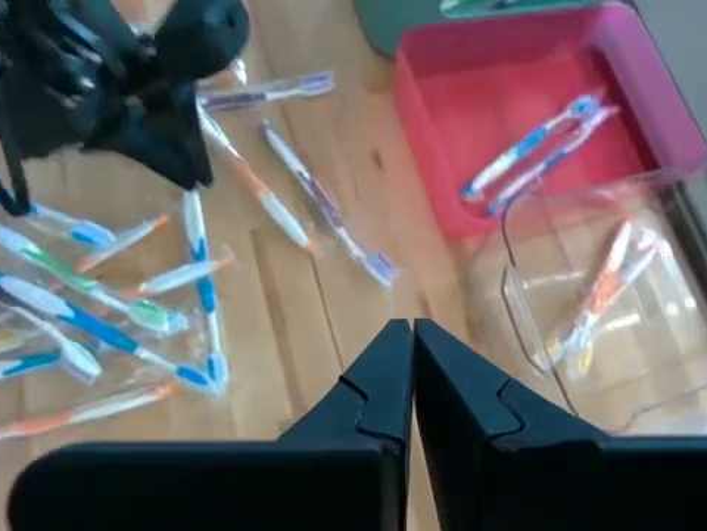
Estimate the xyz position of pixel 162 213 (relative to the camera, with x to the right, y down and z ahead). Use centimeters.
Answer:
(-15.4, -4.3, 39.8)

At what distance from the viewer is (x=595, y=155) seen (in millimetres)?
474

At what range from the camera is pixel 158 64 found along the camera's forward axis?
0.29 metres

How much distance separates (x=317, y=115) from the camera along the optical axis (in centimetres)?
44.8

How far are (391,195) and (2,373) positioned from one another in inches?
12.78

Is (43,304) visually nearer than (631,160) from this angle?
Yes

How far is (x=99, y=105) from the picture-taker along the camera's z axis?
285mm

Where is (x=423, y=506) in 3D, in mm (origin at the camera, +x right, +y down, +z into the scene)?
(53, 183, 363)

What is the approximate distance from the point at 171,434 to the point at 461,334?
0.781 feet

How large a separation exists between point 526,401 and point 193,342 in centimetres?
34.0

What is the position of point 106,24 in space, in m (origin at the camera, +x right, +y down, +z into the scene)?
(-0.144, -0.141, 0.285)

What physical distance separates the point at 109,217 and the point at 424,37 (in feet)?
1.00

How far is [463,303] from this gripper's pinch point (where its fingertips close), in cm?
31.6

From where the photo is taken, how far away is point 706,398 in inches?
16.43

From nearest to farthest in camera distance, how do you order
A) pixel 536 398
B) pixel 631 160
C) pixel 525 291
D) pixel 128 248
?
pixel 536 398, pixel 128 248, pixel 525 291, pixel 631 160

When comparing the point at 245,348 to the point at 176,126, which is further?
the point at 245,348

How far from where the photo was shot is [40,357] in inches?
13.86

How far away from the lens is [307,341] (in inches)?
15.24

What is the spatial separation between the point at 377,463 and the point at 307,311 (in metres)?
0.36

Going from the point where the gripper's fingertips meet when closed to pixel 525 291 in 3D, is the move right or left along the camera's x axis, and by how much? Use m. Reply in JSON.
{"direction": "right", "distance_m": 0.138}

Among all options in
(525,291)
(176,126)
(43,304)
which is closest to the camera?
(176,126)

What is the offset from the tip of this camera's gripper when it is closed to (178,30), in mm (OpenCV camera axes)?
(-114, -150, 164)

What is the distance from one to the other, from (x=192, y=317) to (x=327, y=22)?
1.039 feet

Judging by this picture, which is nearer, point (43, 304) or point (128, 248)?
point (43, 304)

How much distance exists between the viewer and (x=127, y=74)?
0.979ft

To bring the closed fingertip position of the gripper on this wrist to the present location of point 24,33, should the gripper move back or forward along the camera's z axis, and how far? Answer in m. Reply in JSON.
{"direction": "forward", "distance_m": 0.152}

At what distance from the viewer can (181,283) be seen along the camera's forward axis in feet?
1.22
